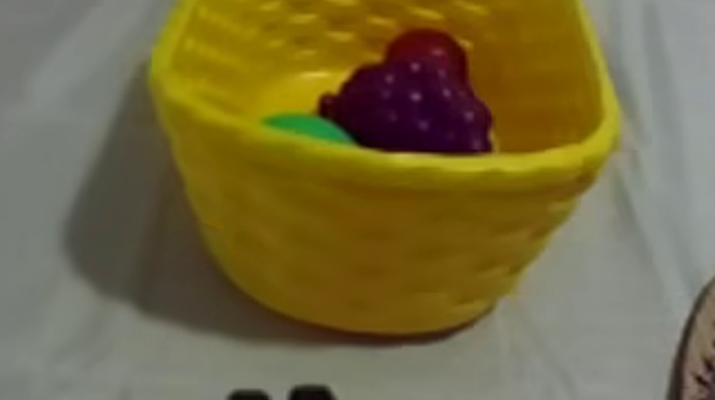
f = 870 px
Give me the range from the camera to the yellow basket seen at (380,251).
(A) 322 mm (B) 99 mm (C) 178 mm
(A) 322 mm
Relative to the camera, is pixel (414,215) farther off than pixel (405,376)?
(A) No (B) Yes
(A) No
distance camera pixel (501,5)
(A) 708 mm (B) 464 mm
(B) 464 mm
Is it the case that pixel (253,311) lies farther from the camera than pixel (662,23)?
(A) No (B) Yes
(A) No
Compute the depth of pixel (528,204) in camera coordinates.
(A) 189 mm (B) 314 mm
(B) 314 mm
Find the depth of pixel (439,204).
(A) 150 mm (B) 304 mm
(B) 304 mm
